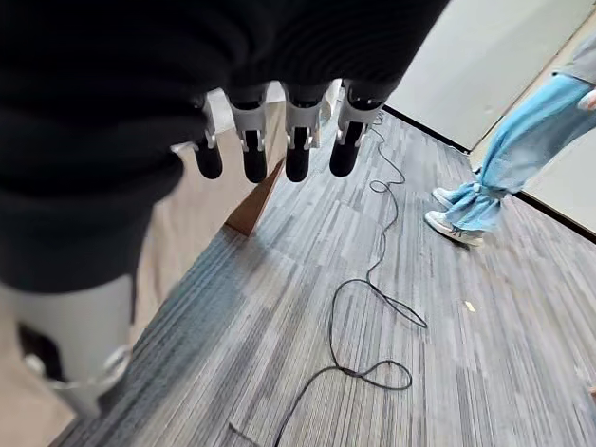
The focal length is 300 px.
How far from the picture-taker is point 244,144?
0.585 ft

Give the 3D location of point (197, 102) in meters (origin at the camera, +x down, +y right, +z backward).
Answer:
(-0.026, -0.022, -0.067)

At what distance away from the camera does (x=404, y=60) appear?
8.3 cm

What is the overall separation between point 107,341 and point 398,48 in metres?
0.12

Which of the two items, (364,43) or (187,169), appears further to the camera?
(187,169)

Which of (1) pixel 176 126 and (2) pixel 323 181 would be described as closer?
(1) pixel 176 126

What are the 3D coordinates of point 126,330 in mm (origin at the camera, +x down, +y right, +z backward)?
(34, -54, -92)

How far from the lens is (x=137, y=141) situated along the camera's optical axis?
0.199ft

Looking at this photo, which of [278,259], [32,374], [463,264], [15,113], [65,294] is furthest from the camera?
[463,264]

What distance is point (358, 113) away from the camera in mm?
134

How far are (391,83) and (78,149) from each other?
0.09 metres

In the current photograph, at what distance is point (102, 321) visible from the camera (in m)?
0.08

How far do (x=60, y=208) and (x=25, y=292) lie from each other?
1.14 inches

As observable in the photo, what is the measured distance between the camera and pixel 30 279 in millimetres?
67

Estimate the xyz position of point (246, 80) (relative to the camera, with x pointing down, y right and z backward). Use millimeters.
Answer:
(-38, -14, -81)

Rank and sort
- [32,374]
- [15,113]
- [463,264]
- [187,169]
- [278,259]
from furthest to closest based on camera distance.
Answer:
[463,264], [278,259], [187,169], [32,374], [15,113]

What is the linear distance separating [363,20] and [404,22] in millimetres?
10

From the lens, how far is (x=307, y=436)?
1.964ft

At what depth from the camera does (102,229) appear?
2.60 inches

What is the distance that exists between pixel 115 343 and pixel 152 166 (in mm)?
60

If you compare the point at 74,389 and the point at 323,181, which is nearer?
the point at 74,389

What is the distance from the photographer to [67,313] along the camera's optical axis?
7.6 centimetres

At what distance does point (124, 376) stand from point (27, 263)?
0.192ft
